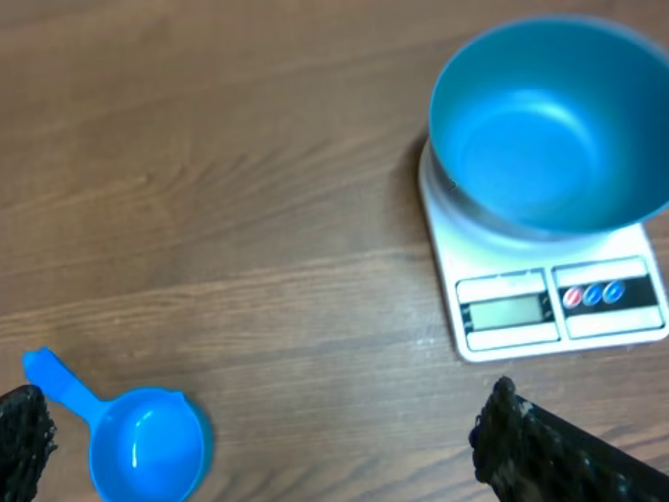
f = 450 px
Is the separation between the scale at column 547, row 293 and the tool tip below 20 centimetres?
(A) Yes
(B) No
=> (B)
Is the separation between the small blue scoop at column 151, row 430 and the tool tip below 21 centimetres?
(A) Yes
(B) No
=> (B)
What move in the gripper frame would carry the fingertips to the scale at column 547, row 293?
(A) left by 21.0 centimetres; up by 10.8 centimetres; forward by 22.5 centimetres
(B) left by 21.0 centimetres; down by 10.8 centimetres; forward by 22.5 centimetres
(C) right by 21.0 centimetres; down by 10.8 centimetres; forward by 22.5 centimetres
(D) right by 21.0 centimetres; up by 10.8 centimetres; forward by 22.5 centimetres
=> (C)
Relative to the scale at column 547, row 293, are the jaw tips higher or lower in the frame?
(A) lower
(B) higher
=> (A)
